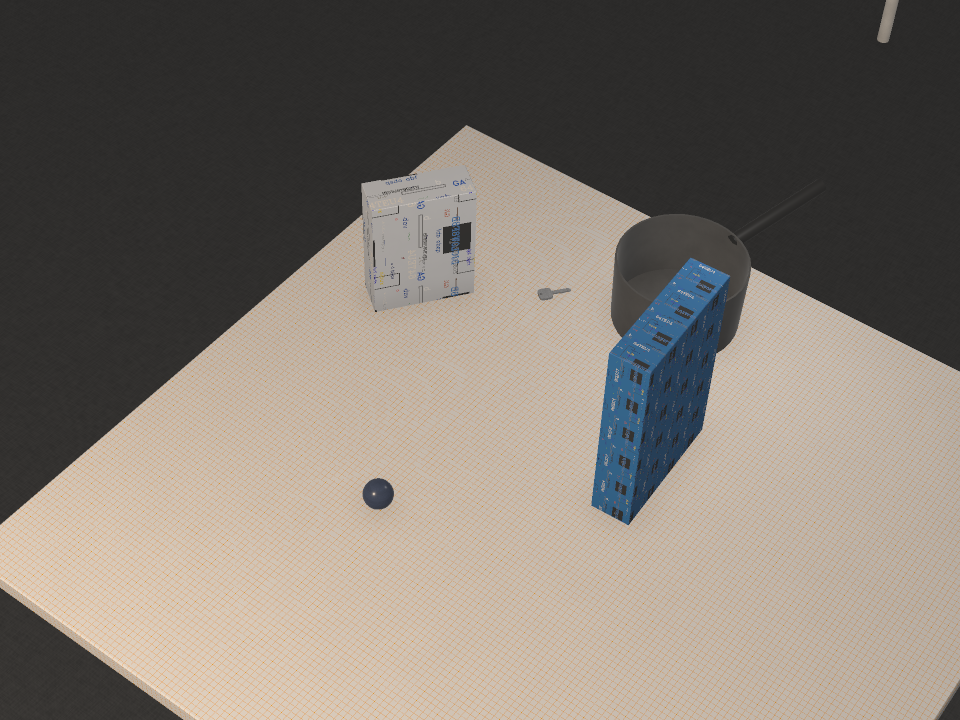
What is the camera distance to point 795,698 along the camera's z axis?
2.182 metres

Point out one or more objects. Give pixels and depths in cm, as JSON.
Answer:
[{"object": "ball", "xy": [378, 493], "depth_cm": 233.5}]

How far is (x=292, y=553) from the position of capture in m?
2.313

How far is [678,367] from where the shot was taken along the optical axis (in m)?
2.223

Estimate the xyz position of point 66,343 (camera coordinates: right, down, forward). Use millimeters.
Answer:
(-810, -32, 3394)

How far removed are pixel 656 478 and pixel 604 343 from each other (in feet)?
0.938

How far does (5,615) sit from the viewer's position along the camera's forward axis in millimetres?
2968

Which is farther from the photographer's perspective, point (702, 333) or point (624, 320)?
point (624, 320)

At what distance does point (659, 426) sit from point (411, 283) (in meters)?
0.508

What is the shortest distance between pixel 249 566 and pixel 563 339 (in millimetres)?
601

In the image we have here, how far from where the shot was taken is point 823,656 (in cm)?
222.4

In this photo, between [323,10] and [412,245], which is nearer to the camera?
[412,245]

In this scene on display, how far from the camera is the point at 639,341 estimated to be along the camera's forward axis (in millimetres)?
2162

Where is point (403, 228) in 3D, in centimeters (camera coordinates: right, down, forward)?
(-11.1, -19.0, 250.4)

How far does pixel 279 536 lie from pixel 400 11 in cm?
210.2

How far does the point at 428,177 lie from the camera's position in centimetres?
251.1

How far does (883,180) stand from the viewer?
3.773 meters

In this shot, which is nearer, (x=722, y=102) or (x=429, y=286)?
(x=429, y=286)
